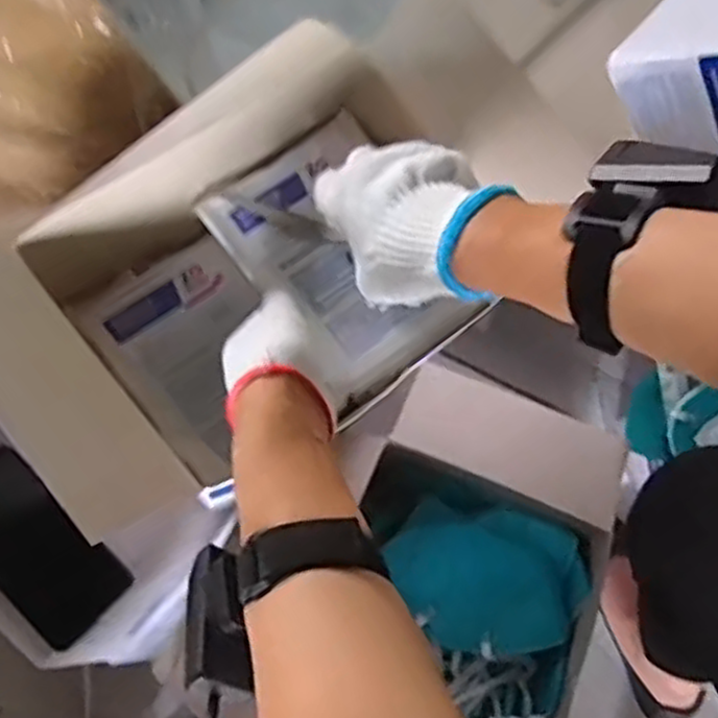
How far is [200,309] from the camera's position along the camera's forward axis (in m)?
0.586

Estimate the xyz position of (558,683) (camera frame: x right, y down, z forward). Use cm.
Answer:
(15.8, 25.6, 61.2)

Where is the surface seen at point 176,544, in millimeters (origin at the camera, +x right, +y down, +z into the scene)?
(-150, 153, 648)

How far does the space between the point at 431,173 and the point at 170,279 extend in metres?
0.242

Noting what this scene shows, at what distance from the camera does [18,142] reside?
57.3 centimetres

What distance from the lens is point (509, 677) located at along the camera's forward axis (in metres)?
0.652

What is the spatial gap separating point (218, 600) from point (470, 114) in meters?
0.356

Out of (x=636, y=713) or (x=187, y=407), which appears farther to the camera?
(x=636, y=713)

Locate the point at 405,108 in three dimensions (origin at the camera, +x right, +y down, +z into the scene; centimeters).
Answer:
(3.2, -17.3, 54.9)

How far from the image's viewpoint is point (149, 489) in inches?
17.21

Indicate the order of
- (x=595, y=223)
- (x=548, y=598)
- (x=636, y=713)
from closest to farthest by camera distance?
(x=595, y=223)
(x=548, y=598)
(x=636, y=713)

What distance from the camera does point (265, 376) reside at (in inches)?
15.96

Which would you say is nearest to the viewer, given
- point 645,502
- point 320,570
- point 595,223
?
point 320,570

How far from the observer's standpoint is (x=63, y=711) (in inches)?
37.00

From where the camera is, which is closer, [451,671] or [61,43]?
[61,43]

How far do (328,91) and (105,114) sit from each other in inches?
6.88

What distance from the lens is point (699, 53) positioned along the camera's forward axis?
77.1 cm

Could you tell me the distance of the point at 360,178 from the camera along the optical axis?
0.458 meters

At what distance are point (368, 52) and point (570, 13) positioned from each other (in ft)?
1.903

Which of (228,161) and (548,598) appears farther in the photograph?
(548,598)

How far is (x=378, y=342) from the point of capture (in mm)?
543

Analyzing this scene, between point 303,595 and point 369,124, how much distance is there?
15.69 inches

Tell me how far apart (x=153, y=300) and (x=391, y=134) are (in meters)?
0.218
